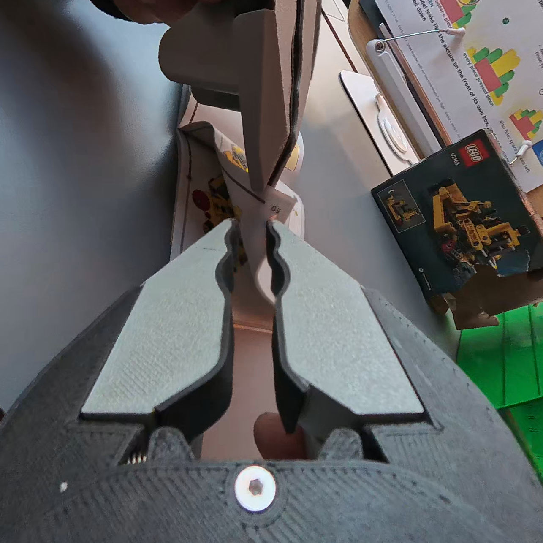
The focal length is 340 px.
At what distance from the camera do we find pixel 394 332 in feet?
0.277

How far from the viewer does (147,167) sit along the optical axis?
183mm

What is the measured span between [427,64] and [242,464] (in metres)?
0.463

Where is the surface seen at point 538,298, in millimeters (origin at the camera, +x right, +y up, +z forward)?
(262, -25, 352)

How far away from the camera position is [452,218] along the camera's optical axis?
1.193ft

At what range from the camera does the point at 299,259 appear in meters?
0.109

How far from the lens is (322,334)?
0.271 ft

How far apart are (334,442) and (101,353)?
51mm

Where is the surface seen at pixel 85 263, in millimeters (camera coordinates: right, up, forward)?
(-81, 4, 143)

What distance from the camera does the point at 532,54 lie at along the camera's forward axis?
0.377 m

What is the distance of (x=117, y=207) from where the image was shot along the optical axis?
0.533ft

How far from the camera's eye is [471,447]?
63mm

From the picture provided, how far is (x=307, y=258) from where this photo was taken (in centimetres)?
10.9

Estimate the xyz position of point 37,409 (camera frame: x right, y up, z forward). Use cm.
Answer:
(-4.4, -2.6, 6.3)
